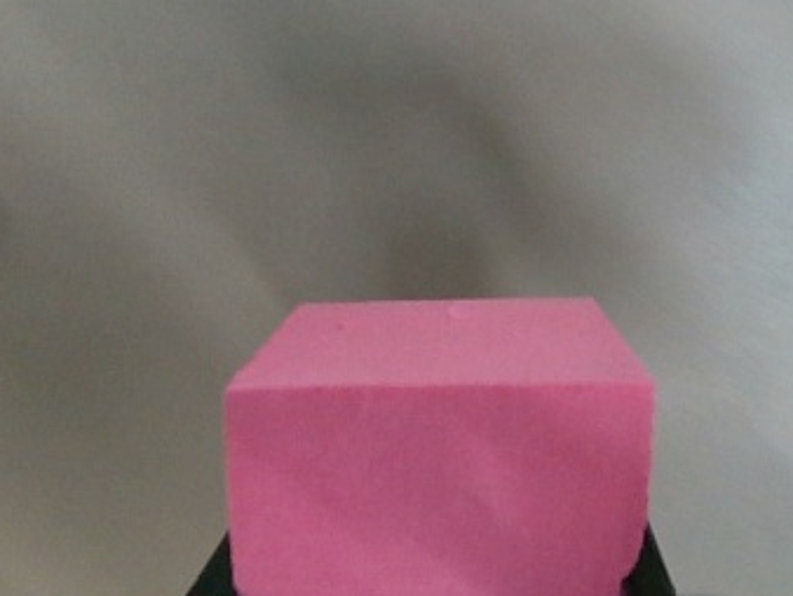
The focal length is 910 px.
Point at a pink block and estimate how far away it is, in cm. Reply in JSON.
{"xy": [437, 458], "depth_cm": 11.9}
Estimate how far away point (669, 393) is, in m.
0.28
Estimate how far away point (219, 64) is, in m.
0.29
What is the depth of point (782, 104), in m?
0.26
